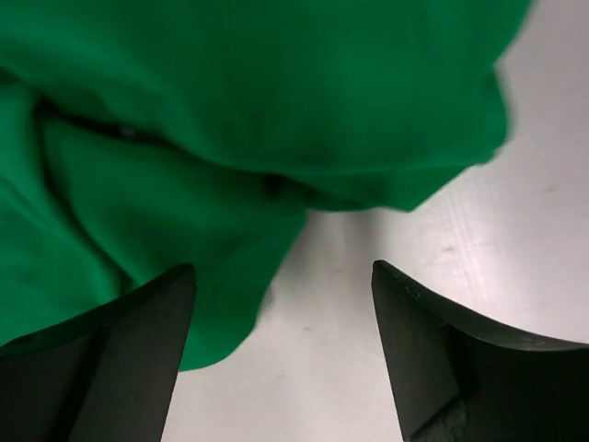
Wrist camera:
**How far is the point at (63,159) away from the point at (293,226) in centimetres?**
9.9 centimeters

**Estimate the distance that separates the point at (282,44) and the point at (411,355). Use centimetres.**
11.7 centimeters

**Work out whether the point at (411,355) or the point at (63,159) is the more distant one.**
the point at (63,159)

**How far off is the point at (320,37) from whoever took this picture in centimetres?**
13.8 centimeters

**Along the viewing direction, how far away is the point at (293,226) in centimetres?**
17.1 centimeters

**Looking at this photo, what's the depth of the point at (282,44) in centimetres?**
13.8 centimeters

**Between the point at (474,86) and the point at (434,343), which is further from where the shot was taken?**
the point at (474,86)

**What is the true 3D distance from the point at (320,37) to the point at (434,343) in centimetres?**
11.5 centimeters

